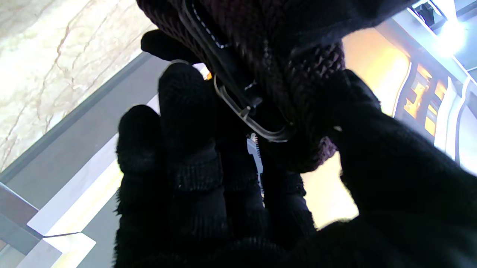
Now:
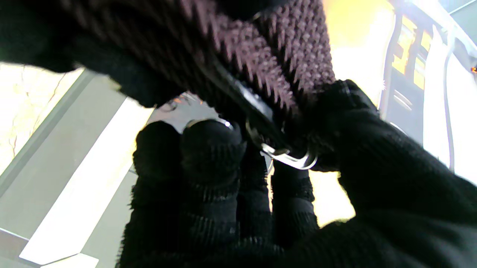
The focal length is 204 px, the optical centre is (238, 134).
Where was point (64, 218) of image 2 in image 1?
[74, 197]
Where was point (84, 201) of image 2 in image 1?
[95, 184]
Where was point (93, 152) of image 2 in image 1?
[113, 141]
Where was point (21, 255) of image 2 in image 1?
[28, 223]
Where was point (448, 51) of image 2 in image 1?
[462, 103]
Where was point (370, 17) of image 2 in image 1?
[386, 61]
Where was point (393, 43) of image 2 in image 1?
[407, 88]
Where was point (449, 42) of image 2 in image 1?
[464, 95]
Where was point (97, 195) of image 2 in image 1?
[108, 180]
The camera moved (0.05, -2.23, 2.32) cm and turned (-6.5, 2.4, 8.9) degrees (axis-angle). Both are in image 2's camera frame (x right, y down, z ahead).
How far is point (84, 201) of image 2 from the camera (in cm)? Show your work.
Match in image 1: (95, 184)
Lens distortion: small
With the camera's turn undone = (95, 184) rotated by (6.5, -2.4, -8.9) degrees = (94, 183)
Shift in y = 183 − 201 = -18 px
Pixels from centre = 183 − 134 = 49 px
Depth = (focal length × move down − pixels from centre × move ahead) / shift = (204 × (-2.23) − 49 × 2.32) / (-18) = (-454.92 − 113.68) / (-18) = -568.6 / (-18) = 31.6 cm
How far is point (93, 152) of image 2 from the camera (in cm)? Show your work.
Match in image 1: (113, 141)
Lens distortion: small
With the camera's turn undone = (113, 141) rotated by (6.5, -2.4, -8.9) degrees = (102, 138)
Shift in y = 138 − 152 = -14 px
Pixels from centre = 138 − 134 = 4 px
Depth = (focal length × move down − pixels from centre × move ahead) / shift = (204 × (-2.23) − 4 × 2.32) / (-14) = (-454.92 − 9.28) / (-14) = -464.2 / (-14) = 33.2 cm
